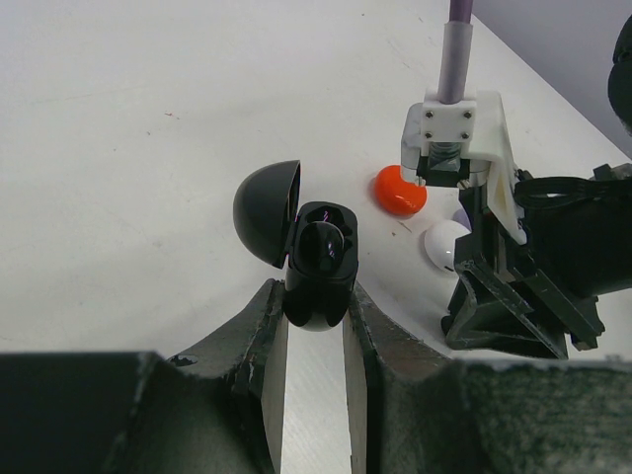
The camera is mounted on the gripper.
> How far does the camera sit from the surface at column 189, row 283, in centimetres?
24 cm
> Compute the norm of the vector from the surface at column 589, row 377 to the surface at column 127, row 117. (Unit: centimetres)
33 cm
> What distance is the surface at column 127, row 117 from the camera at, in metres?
0.29 m
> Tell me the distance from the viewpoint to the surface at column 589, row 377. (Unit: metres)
0.03 m
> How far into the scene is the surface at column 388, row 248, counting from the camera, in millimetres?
319 mm
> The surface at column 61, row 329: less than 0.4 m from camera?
yes
